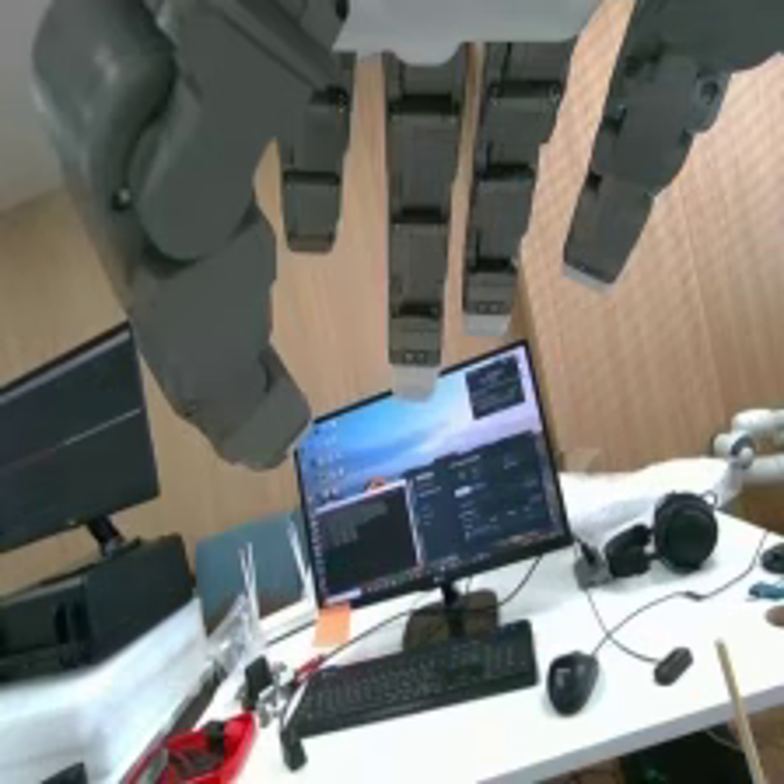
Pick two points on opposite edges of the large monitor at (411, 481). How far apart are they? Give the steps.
Real span ≈ 51.6 cm
Endpoints: (307, 508), (548, 447)
Apparent span = √((548 - 307)² + (508 - 447)²) = 249 px
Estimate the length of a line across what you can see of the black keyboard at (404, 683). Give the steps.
Real span ≈ 42.2 cm
Endpoints: (299, 709), (534, 651)
Apparent span = √((534 - 299)² + (709 - 651)²) = 242 px
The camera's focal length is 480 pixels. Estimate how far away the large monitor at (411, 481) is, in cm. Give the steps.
Distance = focal length · real span / apparent span = 480 · 51.6 / 249 = 99.5 cm
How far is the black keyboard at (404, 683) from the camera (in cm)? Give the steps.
Distance = focal length · real span / apparent span = 480 · 42.2 / 242 = 83.7 cm
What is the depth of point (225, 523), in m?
2.82
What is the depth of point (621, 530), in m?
1.01
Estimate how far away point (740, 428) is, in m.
2.20
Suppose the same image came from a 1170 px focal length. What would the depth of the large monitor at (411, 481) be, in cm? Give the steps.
Distance = focal length · real span / apparent span = 1170 · 51.6 / 249 = 242.5 cm
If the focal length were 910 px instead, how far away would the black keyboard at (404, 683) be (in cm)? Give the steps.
Distance = focal length · real span / apparent span = 910 · 42.2 / 242 = 158.7 cm
